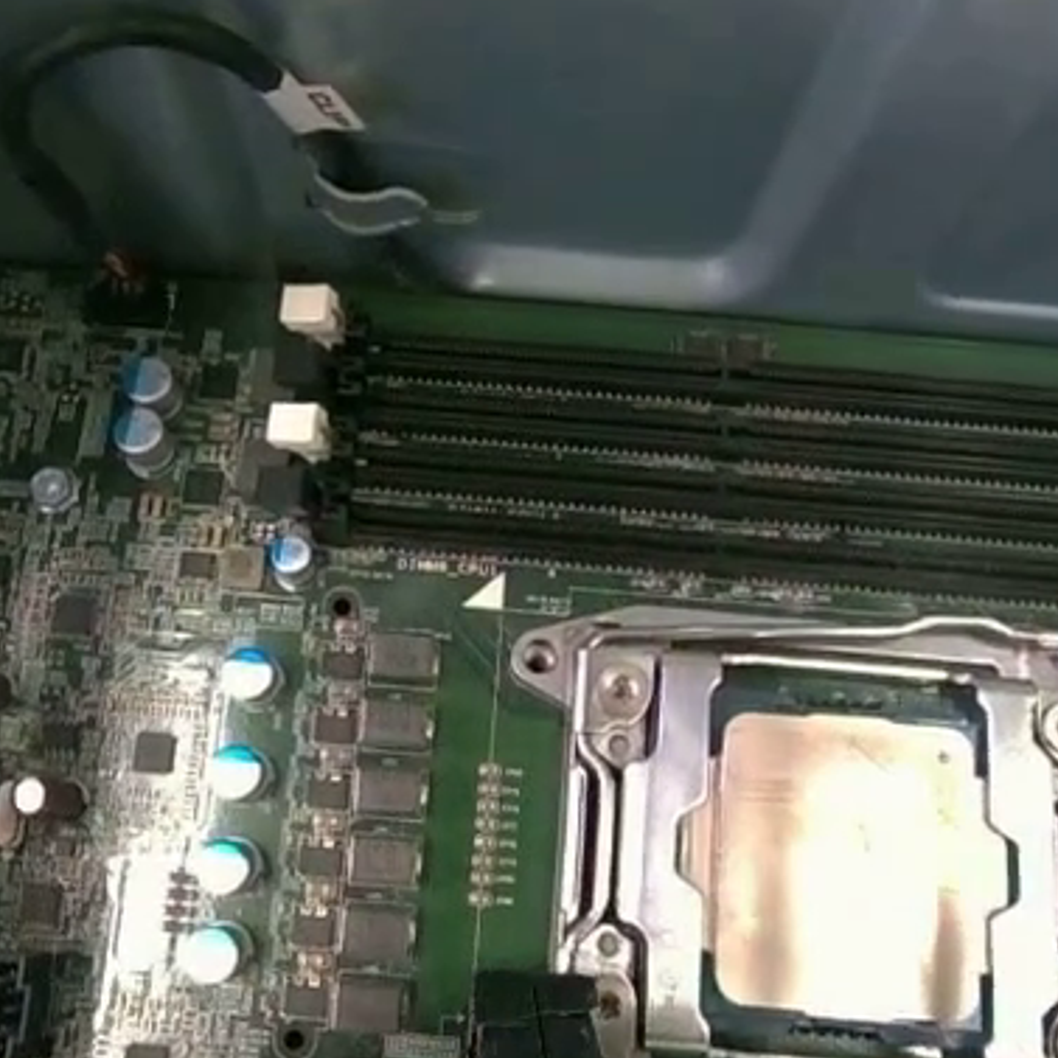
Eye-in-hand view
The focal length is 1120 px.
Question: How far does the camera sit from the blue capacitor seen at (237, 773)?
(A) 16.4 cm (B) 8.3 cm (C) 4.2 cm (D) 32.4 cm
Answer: (A) 16.4 cm

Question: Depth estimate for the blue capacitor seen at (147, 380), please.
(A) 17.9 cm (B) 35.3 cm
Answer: (A) 17.9 cm

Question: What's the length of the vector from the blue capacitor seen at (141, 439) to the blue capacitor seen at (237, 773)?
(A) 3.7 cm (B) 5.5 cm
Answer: (B) 5.5 cm

